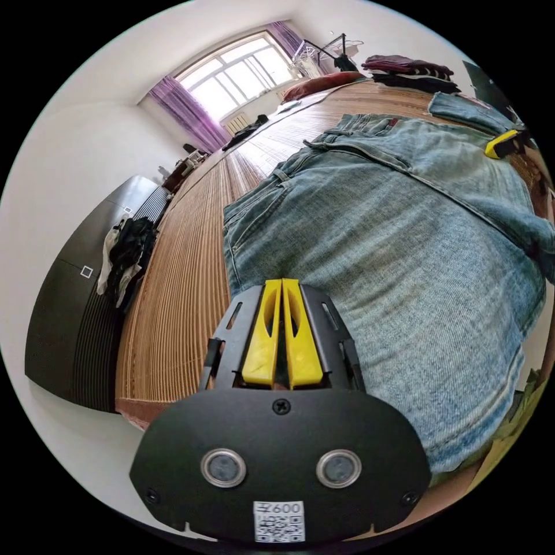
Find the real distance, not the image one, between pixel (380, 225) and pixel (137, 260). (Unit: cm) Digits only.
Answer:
133.0
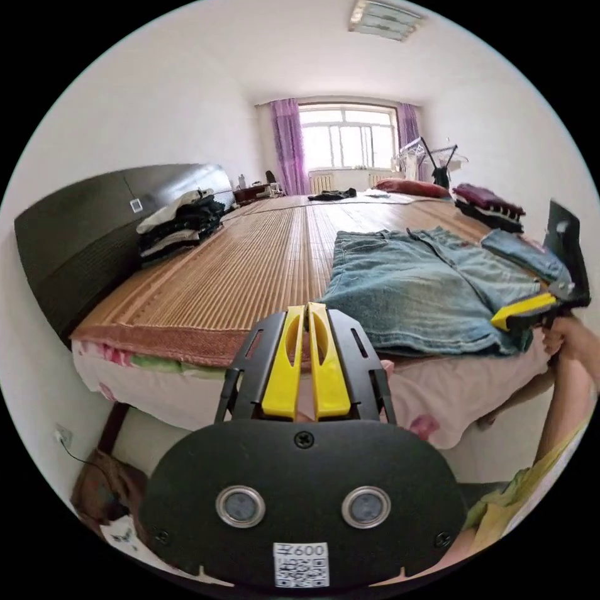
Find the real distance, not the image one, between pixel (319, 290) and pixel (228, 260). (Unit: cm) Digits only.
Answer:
49.8
